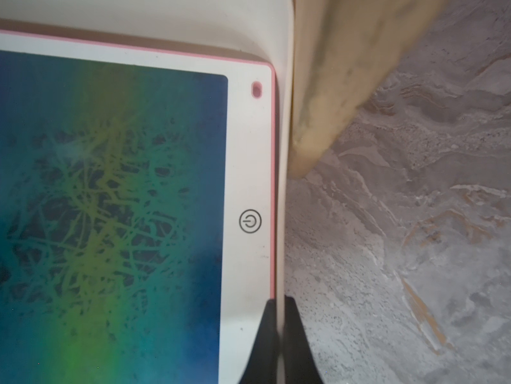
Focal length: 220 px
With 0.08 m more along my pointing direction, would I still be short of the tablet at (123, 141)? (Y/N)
N

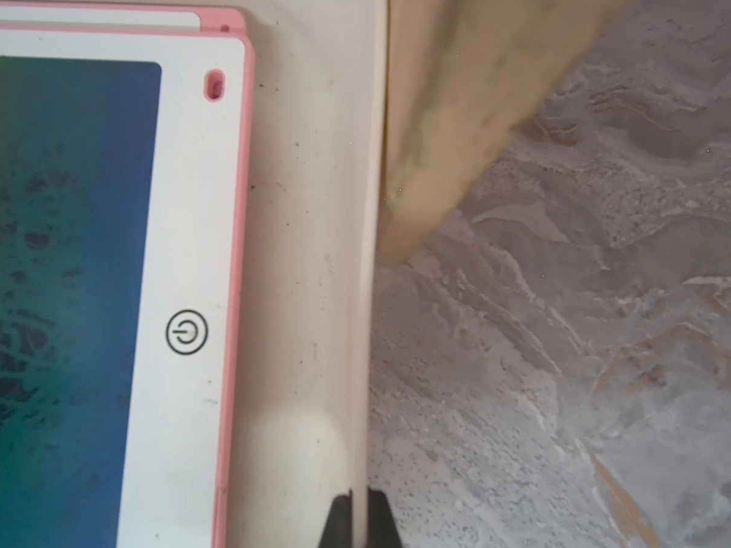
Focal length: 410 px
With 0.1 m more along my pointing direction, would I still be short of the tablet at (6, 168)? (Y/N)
N

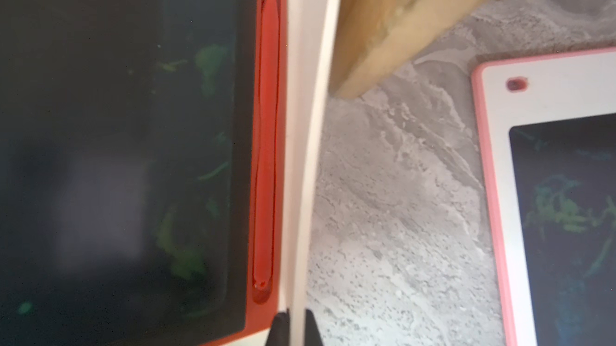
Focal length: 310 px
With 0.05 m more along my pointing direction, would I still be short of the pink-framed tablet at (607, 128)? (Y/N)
Y

